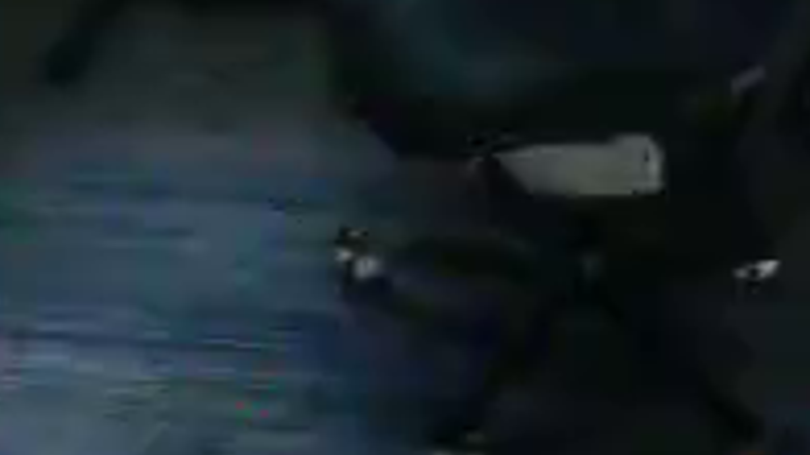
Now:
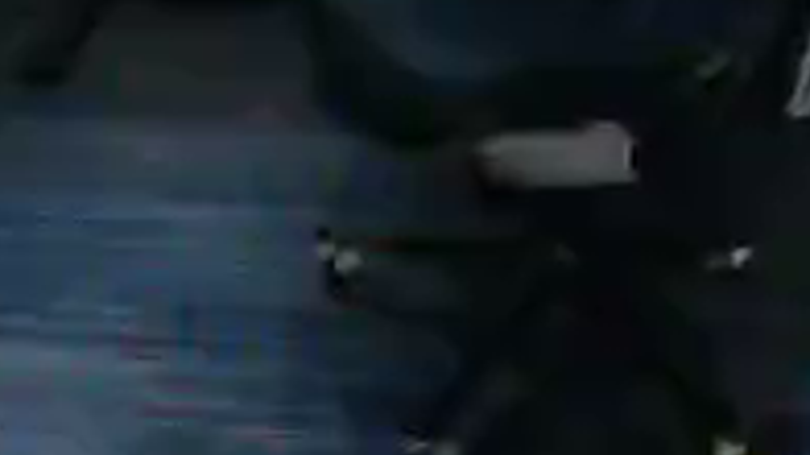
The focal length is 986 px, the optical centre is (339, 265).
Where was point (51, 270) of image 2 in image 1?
[67, 272]
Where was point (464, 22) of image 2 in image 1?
[490, 30]
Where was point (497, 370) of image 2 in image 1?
[516, 381]
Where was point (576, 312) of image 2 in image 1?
[597, 323]
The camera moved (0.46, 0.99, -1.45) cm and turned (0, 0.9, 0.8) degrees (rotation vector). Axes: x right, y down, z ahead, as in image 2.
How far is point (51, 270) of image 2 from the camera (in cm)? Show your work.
In image 1: (67, 272)
Lens distortion: small
With the camera's turn undone = (67, 272) rotated by (0, -0.9, -0.8) degrees = (50, 276)
Shift in y = 276 - 270 = 6 px, too small to triangulate
Estimated depth ~ 143.3 cm
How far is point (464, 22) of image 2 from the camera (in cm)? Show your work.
In image 1: (490, 30)
Lens distortion: small
With the camera's turn undone = (490, 30) rotated by (0, -0.9, -0.8) degrees = (471, 29)
Shift in x = 471 - 464 = 7 px, too small to triangulate
Estimated depth ~ 93.3 cm
